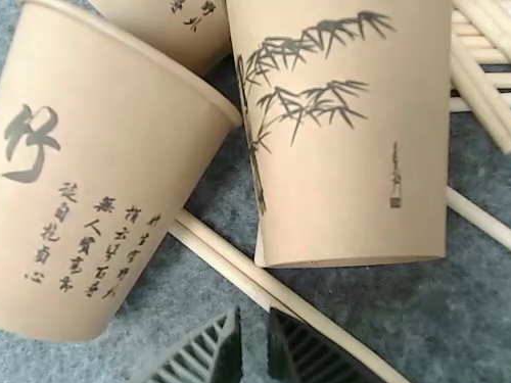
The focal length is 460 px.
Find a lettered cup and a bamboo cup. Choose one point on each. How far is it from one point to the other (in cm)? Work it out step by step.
Lettered cup: pixel (85, 174), depth ≈ 12.4 cm
Bamboo cup: pixel (347, 132), depth ≈ 11.5 cm
Difference across the image ≈ 7.0 cm
Depth difference = 12.4 − 11.5 = 0.9 cm
Distance = √(difference across the image² + depth difference²) = √(7.0² + 0.9²) = 7.1 cm
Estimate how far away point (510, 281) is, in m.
0.156
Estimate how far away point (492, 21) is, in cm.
17.4
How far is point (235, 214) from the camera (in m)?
0.179
